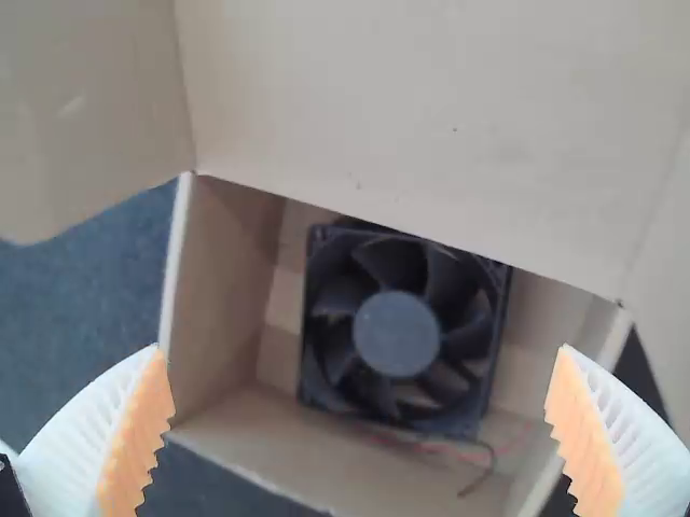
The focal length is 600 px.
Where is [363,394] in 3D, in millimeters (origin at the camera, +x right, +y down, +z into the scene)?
(5, 61, 291)

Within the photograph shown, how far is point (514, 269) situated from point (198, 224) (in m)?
0.144

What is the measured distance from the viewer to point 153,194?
334mm

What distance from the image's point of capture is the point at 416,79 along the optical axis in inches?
6.29

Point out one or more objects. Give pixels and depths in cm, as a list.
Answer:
- thin lead (474, 458): 29.3 cm

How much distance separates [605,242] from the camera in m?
0.166

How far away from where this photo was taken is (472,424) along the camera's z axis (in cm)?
27.9

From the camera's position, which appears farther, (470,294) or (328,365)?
(328,365)

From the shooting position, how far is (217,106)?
196 mm

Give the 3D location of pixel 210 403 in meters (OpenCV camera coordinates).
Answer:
(-0.074, 0.069, 0.297)

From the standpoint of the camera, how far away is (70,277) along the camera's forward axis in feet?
1.221

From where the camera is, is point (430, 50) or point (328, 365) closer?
point (430, 50)

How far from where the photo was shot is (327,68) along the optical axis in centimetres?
16.9

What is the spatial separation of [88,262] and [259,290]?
14.2 cm

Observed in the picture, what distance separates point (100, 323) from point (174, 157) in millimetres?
209

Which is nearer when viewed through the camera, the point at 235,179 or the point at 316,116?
the point at 316,116

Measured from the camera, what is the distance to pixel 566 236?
6.71 inches

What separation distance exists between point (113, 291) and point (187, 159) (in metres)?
0.183
